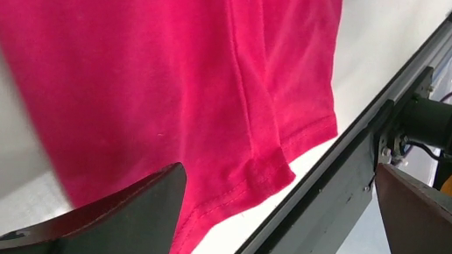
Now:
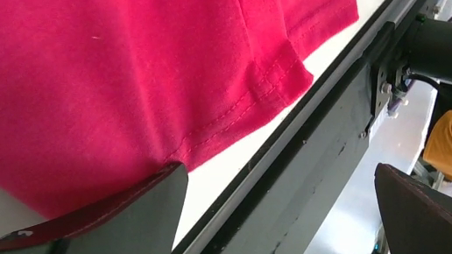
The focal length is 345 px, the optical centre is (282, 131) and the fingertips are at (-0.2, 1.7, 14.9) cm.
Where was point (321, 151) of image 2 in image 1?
[332, 199]
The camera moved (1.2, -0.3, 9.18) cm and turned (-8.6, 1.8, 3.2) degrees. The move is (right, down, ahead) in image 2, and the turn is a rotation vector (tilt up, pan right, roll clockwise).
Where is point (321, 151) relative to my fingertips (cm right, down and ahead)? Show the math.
Match in image 1: (332, 199)
Lens distortion: small
Corrected for the turn = (332, 199) rotated by (8.6, -1.8, -3.2) degrees = (322, 144)
Parallax in y = 144 - 151 = -7 px, too small to triangulate
Depth by eye ~ 29.2 cm
Right of the camera = (x - centre x) * depth / focal length = (321 - 282) * 29.2 / 345 = 3.3 cm
Down from the camera = (y - centre y) * depth / focal length = (151 - 131) * 29.2 / 345 = 1.7 cm
Offset = (right, down, depth) - fingertips = (3.3, 1.7, 29.2) - (-0.2, 1.7, 14.9) = (3.5, 0.0, 14.3) cm
Between the fingers? no
